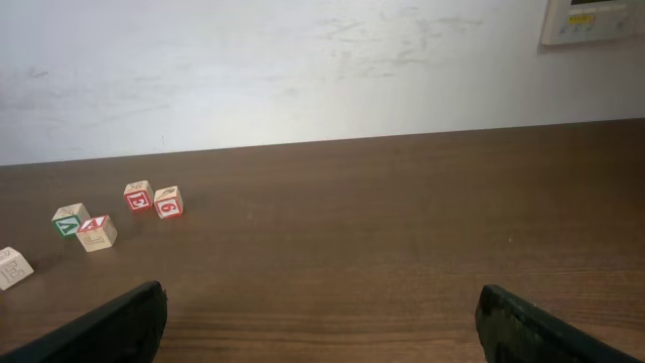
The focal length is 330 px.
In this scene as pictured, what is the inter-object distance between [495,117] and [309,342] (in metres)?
0.524

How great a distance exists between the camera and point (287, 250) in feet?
1.212

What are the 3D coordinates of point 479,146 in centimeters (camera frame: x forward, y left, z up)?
(54.5, -26.7, 5.6)

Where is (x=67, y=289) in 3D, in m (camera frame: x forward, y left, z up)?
(0.348, 0.272, -0.118)

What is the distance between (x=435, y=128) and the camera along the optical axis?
0.609m

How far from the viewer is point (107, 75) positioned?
0.586 metres

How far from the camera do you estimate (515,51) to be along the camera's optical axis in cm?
53.6

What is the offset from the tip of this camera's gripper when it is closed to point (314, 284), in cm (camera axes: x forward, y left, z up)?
(22.6, 0.4, -6.8)

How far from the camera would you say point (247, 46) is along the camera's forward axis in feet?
1.814

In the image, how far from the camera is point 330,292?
31.0 cm

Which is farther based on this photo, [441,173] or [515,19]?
[515,19]

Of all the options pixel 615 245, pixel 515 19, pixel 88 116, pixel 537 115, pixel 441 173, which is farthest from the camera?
pixel 88 116

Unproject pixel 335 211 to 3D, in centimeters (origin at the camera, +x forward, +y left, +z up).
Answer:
(42.5, -2.0, -4.0)

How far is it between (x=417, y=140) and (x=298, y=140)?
0.728ft

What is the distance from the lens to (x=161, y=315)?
9.3 cm

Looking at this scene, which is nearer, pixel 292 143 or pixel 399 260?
pixel 399 260

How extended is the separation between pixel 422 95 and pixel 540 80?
7.82 inches

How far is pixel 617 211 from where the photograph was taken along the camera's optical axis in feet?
1.218

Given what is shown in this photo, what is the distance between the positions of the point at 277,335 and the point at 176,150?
0.491 metres

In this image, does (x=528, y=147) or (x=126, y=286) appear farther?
(x=528, y=147)

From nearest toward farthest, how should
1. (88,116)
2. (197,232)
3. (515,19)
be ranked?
(197,232) → (515,19) → (88,116)

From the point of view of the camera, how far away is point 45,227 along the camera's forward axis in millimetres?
460

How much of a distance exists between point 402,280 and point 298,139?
382 millimetres

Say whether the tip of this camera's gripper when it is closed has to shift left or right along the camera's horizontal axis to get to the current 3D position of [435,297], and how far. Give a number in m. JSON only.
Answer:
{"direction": "right", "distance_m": 0.105}

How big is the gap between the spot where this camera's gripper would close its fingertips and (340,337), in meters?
0.199

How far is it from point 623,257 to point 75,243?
619mm

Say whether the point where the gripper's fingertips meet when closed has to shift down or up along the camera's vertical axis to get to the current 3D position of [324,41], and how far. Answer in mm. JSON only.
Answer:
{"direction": "up", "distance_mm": 266}
